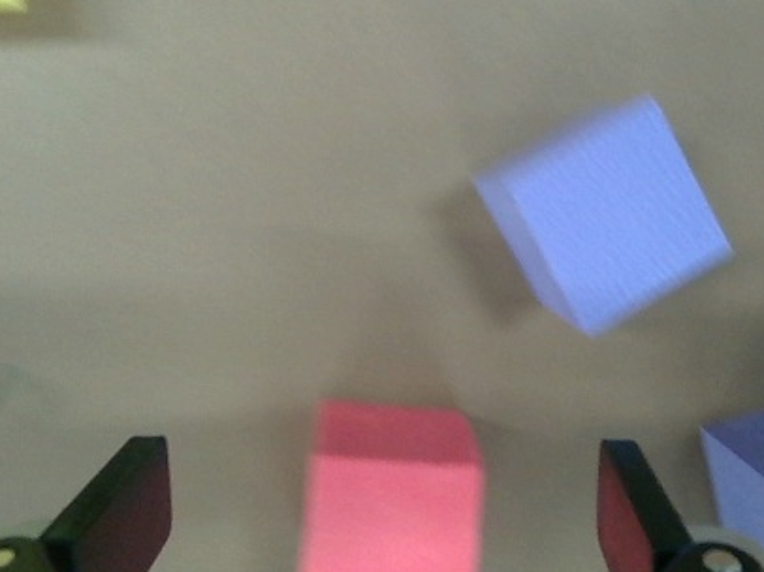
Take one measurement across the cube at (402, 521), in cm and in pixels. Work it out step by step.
Physical size ≈ 5.9 cm
Edges: (304, 513), (481, 529)
Size in pixels = √((481 − 304)² + (529 − 513)²) = 178 px
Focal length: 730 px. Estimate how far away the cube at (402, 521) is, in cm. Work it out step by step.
Depth = focal length × physical size / size in pixels = 730 × 5.9 / 178 = 24.2 cm
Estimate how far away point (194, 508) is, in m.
0.29
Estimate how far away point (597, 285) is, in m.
0.24
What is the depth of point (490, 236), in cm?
30.0
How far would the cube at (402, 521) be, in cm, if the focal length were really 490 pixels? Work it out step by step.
Depth = focal length × physical size / size in pixels = 490 × 5.9 / 178 = 16.2 cm
